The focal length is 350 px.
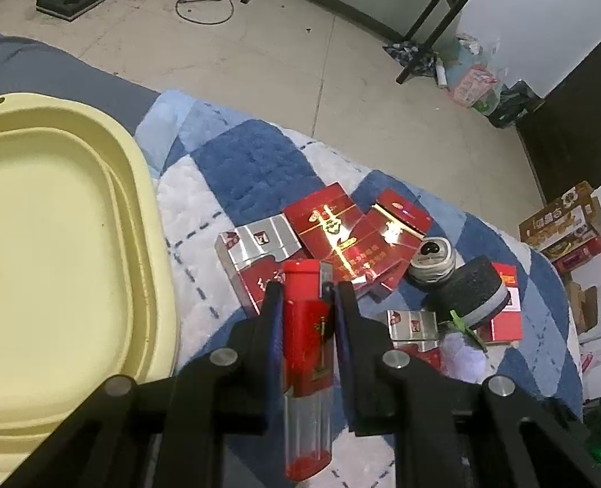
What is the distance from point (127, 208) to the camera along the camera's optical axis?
0.721 ft

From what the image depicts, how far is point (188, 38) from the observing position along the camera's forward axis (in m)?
1.032

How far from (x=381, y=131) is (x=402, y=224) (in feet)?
3.509

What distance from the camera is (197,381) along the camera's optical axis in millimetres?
73

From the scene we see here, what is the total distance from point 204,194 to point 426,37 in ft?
6.504

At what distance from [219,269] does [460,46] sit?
1991 mm

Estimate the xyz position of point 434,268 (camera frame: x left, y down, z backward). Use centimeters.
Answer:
(-12.2, 2.4, -30.1)

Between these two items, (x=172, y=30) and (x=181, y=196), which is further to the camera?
(x=172, y=30)

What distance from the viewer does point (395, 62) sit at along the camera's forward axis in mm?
1608

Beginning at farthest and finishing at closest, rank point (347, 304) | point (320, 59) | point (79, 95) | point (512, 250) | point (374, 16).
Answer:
point (374, 16)
point (320, 59)
point (512, 250)
point (79, 95)
point (347, 304)

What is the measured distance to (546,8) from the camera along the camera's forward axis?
1308mm

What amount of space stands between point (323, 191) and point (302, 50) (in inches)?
49.52

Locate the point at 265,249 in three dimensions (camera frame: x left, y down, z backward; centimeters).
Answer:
(2.5, 0.4, -24.9)

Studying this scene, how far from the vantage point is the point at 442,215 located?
379 millimetres

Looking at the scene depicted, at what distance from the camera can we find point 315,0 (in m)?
1.567

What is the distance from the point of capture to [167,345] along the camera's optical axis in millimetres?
188

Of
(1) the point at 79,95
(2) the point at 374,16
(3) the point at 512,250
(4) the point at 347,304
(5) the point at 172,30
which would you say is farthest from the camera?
(2) the point at 374,16

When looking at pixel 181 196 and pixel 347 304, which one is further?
pixel 181 196

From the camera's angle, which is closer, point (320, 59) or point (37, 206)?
point (37, 206)

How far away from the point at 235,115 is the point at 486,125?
1992 mm

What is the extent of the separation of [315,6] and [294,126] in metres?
0.999

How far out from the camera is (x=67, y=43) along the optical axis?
2.610ft

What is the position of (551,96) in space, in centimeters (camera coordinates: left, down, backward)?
(-174.0, -95.9, -176.9)
